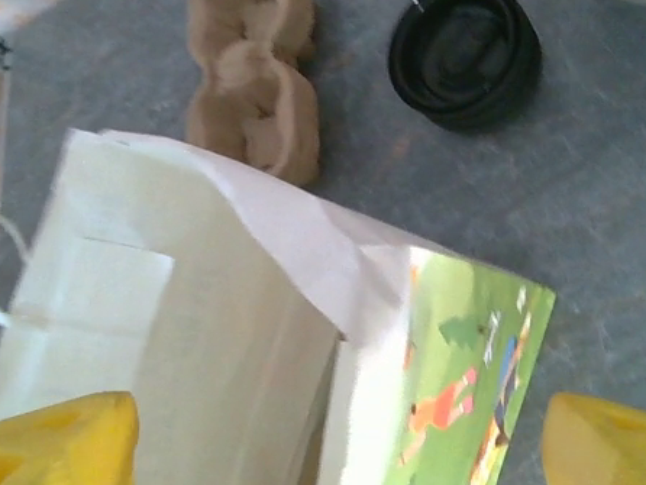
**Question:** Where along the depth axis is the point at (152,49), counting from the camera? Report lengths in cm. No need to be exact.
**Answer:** Maybe 60 cm.

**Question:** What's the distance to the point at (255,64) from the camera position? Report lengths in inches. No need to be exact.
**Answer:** Maybe 17 in.

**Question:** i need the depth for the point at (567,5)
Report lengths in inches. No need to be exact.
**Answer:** It's 15 in away.

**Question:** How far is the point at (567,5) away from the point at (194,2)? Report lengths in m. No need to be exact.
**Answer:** It's about 0.30 m.

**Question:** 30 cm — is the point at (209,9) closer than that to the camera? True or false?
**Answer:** false

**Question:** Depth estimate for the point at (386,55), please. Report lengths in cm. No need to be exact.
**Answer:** About 44 cm from the camera.

